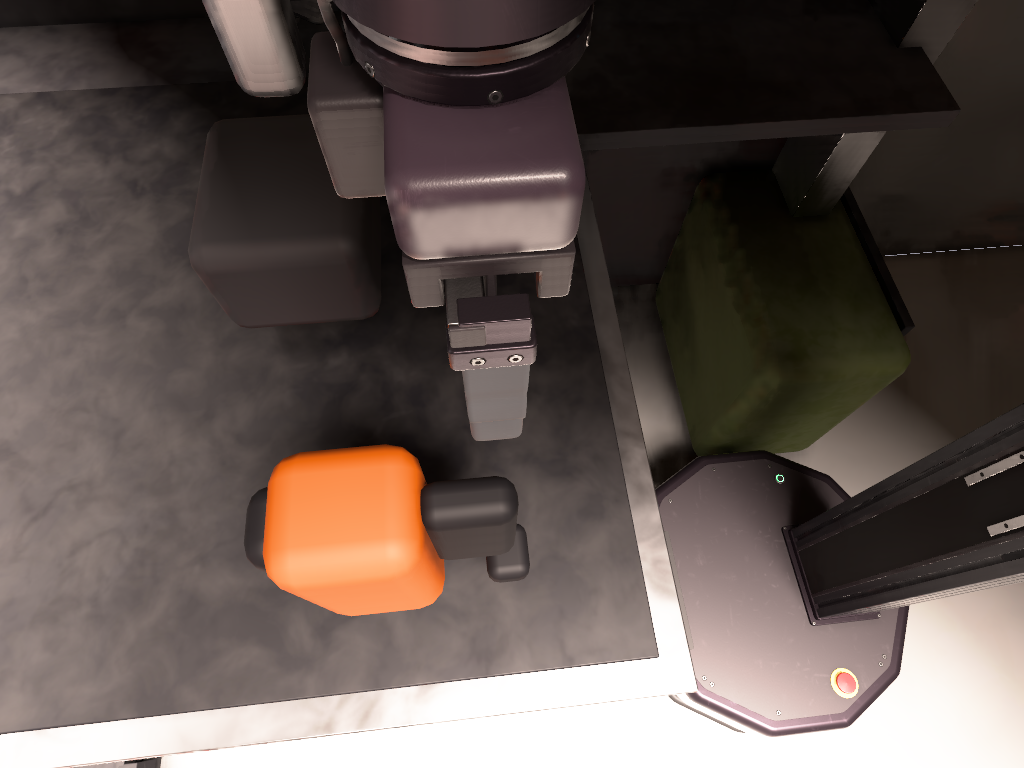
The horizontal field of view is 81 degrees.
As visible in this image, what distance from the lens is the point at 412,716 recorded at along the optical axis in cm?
51.0

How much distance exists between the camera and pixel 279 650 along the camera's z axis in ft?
1.72

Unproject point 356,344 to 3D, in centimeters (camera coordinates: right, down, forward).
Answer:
(-17.0, -4.3, 66.1)

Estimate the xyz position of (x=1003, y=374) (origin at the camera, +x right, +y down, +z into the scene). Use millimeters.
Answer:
(1331, -26, 1636)

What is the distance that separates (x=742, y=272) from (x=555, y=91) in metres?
1.14

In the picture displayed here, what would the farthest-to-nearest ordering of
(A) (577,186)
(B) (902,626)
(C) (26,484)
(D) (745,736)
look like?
(D) (745,736) > (B) (902,626) > (C) (26,484) > (A) (577,186)

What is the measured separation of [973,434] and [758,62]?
594 mm

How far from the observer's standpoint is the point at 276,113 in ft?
2.69

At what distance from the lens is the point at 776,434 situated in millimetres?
1356

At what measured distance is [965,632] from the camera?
1342 mm

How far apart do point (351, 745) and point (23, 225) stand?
3.561 feet

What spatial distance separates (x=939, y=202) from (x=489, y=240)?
1.91m

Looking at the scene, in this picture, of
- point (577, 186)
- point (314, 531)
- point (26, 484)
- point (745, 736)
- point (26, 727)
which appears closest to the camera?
point (577, 186)

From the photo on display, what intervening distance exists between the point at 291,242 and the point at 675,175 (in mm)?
1039

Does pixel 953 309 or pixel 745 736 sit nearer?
pixel 745 736

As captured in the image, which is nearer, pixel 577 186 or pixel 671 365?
pixel 577 186

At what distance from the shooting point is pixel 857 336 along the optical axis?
1119 millimetres

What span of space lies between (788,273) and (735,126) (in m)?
0.44

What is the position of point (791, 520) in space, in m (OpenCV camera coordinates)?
(0.548, 0.268, 1.185)

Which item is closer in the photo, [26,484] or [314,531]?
[314,531]

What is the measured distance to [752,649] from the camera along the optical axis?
108.0 centimetres

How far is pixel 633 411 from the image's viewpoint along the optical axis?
2.096ft

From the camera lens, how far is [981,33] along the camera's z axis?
1.17 metres
